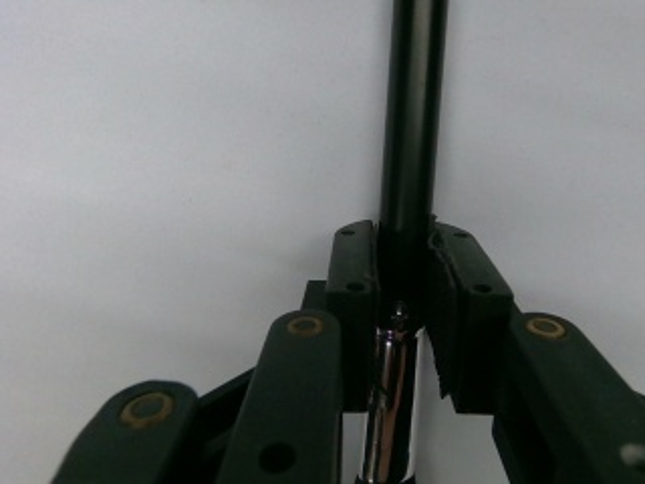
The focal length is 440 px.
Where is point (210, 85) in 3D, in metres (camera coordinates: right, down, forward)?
(-0.026, -0.037, 0.107)

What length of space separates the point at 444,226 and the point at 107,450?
0.067m

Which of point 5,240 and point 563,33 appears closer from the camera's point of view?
point 563,33

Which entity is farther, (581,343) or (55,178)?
(55,178)

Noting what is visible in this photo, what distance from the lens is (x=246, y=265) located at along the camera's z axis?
0.113 m

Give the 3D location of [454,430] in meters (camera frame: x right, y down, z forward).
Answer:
(0.035, 0.050, 0.114)

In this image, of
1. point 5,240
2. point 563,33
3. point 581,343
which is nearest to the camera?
point 581,343

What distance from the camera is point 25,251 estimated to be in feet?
0.388

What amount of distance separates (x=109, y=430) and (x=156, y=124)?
3.03 inches

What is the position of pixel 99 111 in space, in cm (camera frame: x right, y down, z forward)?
(-5.4, -3.2, 11.1)

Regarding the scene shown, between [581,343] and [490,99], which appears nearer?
[581,343]

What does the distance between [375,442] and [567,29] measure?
103mm

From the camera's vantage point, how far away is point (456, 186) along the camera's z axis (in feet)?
0.345

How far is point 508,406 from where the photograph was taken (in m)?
0.067

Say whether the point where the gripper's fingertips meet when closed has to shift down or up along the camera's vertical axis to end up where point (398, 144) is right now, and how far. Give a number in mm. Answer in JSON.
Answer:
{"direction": "up", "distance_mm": 25}

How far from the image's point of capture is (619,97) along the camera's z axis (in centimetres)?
9.9

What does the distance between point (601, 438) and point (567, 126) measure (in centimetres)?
7.9

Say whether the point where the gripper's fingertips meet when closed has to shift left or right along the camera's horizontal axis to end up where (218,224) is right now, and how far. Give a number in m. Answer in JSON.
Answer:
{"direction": "left", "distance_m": 0.045}

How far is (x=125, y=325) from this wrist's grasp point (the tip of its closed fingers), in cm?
7.2

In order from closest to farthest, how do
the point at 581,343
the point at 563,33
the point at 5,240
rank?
1. the point at 581,343
2. the point at 563,33
3. the point at 5,240

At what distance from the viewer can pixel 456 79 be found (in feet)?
0.333

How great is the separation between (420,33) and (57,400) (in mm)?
129

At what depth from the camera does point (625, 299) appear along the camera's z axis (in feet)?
0.345

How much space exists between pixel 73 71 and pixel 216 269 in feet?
0.190

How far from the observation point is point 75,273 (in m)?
0.118

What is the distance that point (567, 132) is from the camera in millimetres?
101

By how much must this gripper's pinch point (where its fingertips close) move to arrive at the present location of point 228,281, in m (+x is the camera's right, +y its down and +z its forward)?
(-0.043, 0.004, 0.003)
